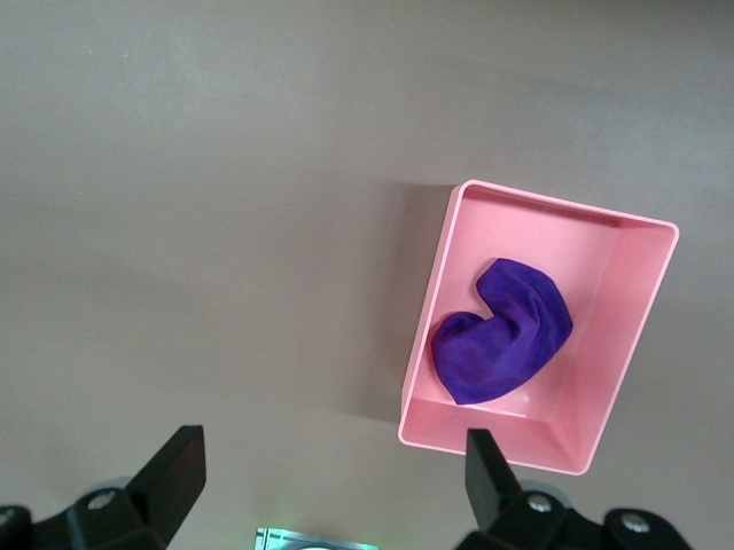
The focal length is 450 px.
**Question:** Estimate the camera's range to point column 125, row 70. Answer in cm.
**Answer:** roughly 53.0 cm

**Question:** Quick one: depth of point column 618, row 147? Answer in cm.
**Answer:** roughly 54.3 cm

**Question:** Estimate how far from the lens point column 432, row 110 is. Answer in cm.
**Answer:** roughly 53.6 cm

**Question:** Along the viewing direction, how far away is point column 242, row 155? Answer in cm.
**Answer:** roughly 55.2 cm

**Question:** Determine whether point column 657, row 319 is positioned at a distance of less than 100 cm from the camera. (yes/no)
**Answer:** yes

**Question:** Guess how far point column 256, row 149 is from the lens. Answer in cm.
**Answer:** roughly 55.0 cm

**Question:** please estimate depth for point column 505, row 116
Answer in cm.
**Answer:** roughly 53.7 cm

